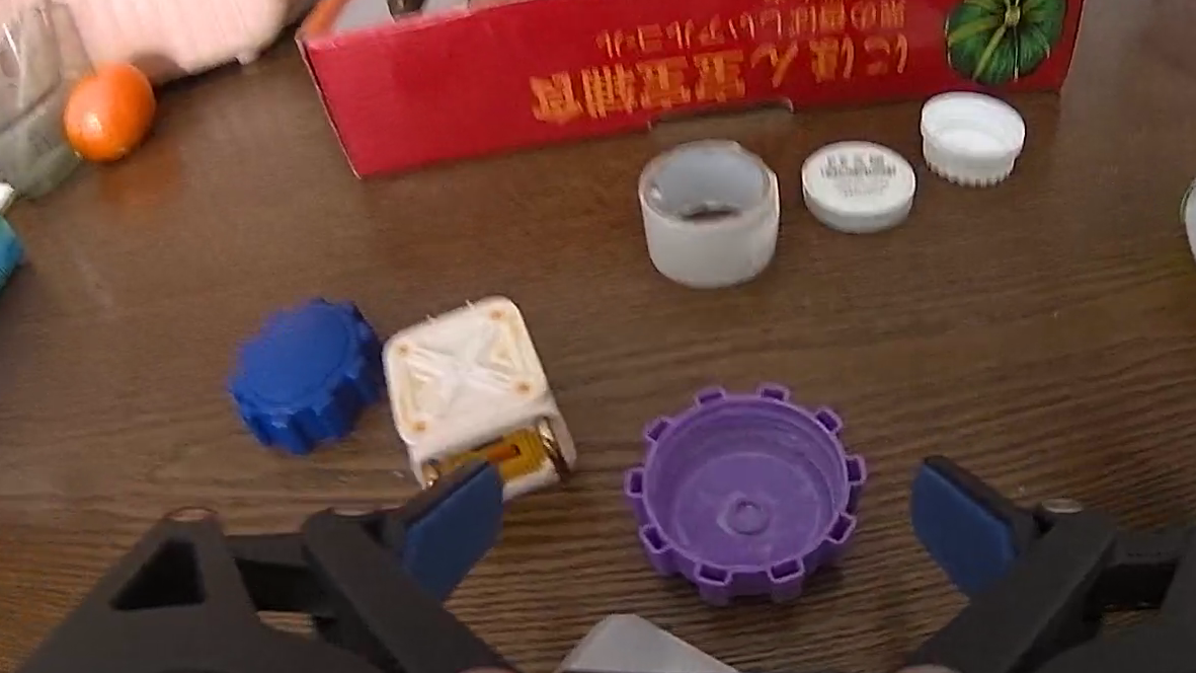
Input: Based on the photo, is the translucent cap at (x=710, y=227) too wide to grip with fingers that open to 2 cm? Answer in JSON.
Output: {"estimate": true}
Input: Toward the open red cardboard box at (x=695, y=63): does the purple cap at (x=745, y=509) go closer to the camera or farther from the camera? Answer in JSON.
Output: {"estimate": "farther"}
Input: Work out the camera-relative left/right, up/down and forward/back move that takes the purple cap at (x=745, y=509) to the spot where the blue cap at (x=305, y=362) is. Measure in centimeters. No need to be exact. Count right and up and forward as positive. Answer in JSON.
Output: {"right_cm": -13, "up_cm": 3, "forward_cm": 4}
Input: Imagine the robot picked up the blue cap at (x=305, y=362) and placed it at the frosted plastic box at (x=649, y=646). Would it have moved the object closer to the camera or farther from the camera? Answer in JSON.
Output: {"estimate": "closer"}
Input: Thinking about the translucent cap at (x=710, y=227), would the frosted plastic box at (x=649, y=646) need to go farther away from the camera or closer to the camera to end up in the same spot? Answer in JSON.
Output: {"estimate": "farther"}
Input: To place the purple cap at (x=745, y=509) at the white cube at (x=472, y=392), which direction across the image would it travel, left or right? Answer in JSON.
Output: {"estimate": "left"}
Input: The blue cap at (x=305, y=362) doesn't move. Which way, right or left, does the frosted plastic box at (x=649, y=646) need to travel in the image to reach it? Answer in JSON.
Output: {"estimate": "left"}
